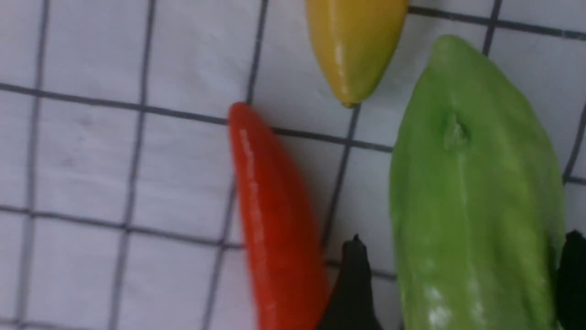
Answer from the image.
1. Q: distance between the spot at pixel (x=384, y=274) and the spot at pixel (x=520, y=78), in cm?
~8.7 cm
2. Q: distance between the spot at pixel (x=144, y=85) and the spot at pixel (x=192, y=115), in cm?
~2.0 cm
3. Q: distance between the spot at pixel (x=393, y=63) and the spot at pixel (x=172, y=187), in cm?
~9.4 cm
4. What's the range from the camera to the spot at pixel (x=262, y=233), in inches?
Estimated at 5.5 in.
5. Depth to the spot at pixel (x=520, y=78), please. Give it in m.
The depth is 0.148 m.
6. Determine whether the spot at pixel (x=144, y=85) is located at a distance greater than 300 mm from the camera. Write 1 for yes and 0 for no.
0
